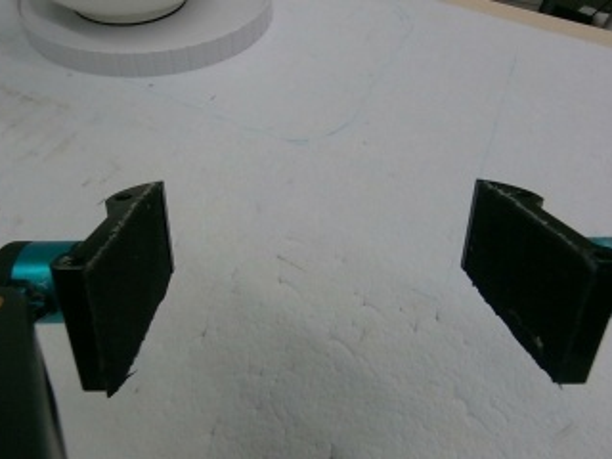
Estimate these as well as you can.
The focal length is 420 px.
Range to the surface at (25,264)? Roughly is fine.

8 cm.

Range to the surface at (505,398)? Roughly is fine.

14 cm.

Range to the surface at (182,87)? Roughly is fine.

23 cm.

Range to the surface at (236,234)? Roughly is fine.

17 cm.

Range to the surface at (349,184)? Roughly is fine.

20 cm.

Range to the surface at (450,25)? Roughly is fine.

30 cm.

